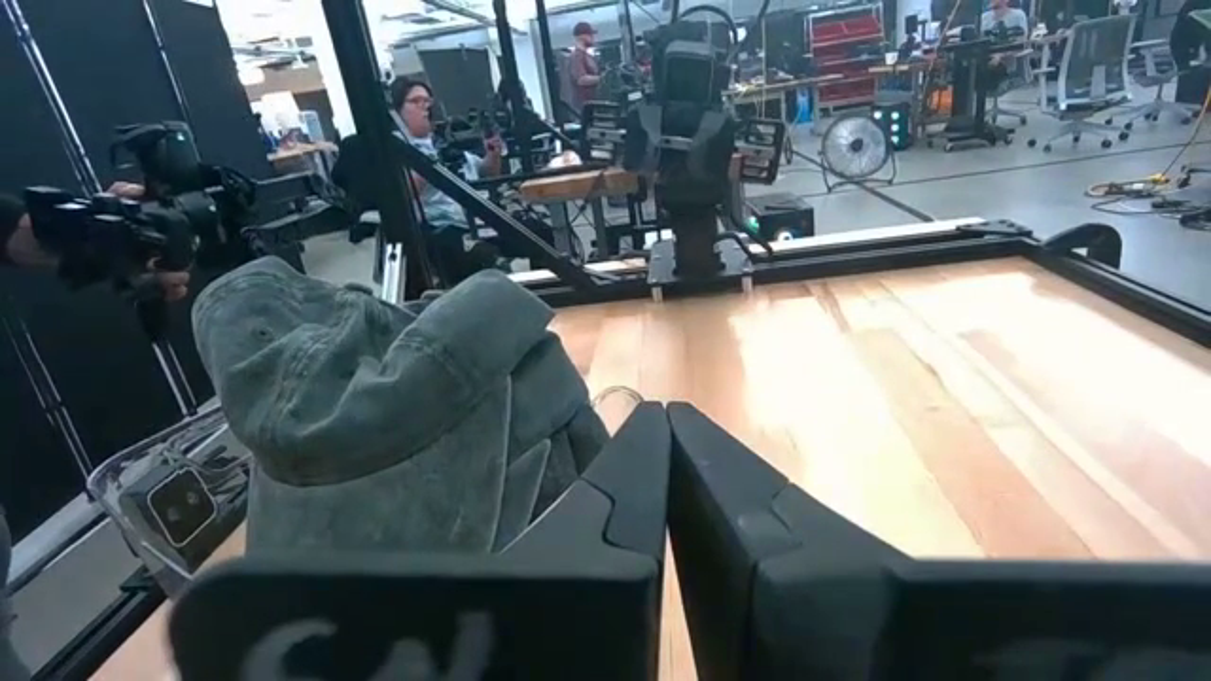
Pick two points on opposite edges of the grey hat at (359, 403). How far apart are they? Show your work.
Real size ≈ 12.2 cm
Endpoints: (221, 403), (512, 405)
Size in pixels = √((512 - 221)² + (405 - 403)²) = 291 px
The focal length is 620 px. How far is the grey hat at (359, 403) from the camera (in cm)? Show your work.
Depth = focal length × real size / size in pixels = 620 × 12.2 / 291 = 26.0 cm
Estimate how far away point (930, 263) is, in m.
0.651
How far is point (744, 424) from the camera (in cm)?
42.7
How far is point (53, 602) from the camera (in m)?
1.796
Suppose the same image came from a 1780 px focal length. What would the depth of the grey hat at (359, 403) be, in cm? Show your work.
Depth = focal length × real size / size in pixels = 1780 × 12.2 / 291 = 74.6 cm
